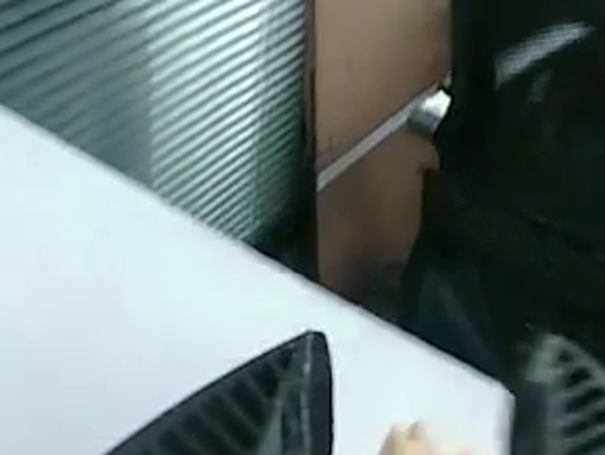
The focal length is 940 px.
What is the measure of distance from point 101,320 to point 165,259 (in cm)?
4.9

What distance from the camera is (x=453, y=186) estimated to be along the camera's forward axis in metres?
0.705

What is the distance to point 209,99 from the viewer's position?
117.6 cm

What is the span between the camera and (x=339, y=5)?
1156mm

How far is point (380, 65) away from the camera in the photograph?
1.305 meters

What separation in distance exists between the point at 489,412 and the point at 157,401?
0.489ft

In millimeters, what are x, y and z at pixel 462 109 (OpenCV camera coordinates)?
(117, -87, 681)

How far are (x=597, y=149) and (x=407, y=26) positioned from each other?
30.05 inches

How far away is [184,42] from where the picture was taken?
3.598 ft

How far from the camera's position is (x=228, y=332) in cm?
45.0

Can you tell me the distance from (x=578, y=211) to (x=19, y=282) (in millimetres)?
375

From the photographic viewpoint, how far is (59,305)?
45.3 cm

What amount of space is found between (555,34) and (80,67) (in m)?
0.577

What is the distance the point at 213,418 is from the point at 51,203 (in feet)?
1.336

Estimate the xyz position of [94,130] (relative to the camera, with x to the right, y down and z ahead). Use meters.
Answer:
(-0.225, -0.106, 1.043)

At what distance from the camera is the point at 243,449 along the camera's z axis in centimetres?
11.0

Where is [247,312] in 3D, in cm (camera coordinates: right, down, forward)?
(-2.7, 4.1, 46.1)

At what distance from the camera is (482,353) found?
0.754 meters
